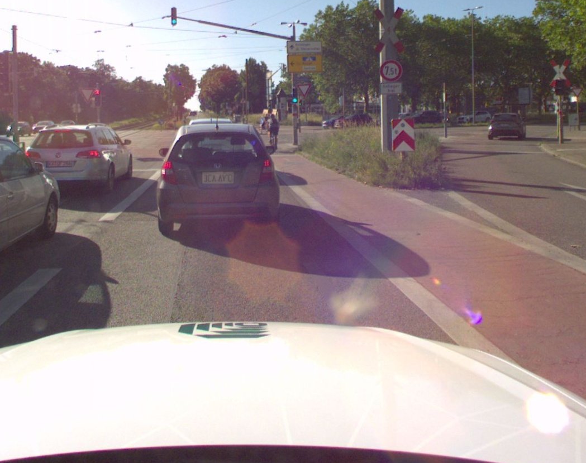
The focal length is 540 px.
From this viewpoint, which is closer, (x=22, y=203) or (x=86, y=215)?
(x=22, y=203)

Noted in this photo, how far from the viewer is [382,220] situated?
855 centimetres

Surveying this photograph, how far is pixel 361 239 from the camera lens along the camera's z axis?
729cm

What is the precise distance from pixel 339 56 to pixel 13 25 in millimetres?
64154

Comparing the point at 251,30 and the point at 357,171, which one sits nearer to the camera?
the point at 357,171

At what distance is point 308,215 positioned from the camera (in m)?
8.88

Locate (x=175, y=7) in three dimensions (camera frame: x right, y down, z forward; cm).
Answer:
(-578, -1074, 2467)

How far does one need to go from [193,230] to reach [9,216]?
88.4 inches

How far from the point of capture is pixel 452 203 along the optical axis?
1029 centimetres

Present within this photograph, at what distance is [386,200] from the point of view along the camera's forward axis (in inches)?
417

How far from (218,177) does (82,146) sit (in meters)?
4.87

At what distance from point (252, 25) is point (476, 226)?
17.2 metres

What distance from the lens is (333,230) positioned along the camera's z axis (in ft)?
25.8

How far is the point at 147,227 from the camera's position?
7.75 metres

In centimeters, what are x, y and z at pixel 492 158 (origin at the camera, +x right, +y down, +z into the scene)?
(685, -264, 2017)

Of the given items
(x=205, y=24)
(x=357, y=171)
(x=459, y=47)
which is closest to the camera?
(x=357, y=171)

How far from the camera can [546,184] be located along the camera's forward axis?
43.7 feet

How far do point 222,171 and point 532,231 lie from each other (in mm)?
4271

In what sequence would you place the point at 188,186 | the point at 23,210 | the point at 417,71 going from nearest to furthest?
the point at 23,210
the point at 188,186
the point at 417,71

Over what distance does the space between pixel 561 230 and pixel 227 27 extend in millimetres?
22440

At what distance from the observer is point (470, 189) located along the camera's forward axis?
486 inches

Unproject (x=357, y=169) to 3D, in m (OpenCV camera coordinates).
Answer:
(1.60, -1.64, 14.60)

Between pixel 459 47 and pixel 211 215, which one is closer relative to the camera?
pixel 211 215
